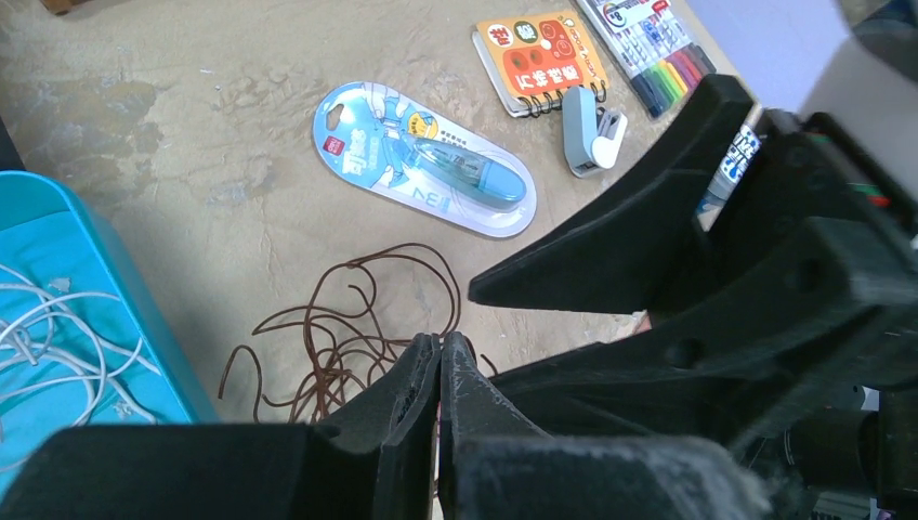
From this vantage point, how far off is the teal bin? Report lengths in metres. Tell me briefly.

Measured from the camera, the teal bin is 0.242 m away.

What's the depth of the correction-tape pack in this frame? Report lengths in metres. Tell me briefly.

In camera coordinates, the correction-tape pack has a depth of 0.326 m.

What's the end-to-end length of the correction-tape pack? Report lengths in metres. Tell me briefly.

Tip to tip, the correction-tape pack measures about 0.169 m.

